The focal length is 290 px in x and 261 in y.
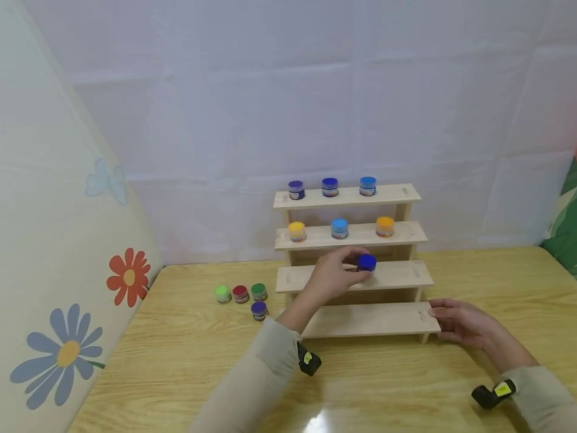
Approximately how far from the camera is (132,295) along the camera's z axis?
69.0 cm

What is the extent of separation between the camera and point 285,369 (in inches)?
15.70

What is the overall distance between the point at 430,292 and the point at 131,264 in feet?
2.236

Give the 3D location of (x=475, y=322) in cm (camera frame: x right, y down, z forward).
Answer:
(31.8, 19.8, 47.6)

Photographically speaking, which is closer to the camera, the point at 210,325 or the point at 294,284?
the point at 294,284

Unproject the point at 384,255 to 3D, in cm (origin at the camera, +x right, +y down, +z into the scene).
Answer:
(23.8, 10.6, 71.0)

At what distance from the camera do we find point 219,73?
20.43 inches

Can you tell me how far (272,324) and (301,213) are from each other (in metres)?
0.332

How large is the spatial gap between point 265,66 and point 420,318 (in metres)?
0.569

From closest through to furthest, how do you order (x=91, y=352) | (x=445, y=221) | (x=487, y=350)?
1. (x=487, y=350)
2. (x=91, y=352)
3. (x=445, y=221)

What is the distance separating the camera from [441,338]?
52.8cm

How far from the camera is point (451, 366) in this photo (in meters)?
0.509

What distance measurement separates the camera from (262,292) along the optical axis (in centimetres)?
67.0

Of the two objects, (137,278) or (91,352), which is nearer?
(91,352)

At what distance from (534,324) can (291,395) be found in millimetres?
492

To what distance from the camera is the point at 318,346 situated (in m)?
0.557

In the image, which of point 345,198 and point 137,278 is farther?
point 137,278

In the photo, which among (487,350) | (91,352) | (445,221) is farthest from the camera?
(445,221)

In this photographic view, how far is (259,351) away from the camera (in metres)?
0.400

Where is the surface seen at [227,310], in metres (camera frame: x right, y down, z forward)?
(-0.138, 0.234, 0.671)

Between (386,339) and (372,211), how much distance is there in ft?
1.010

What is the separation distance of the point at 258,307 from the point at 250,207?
24.2 centimetres

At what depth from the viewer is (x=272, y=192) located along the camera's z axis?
2.122 feet
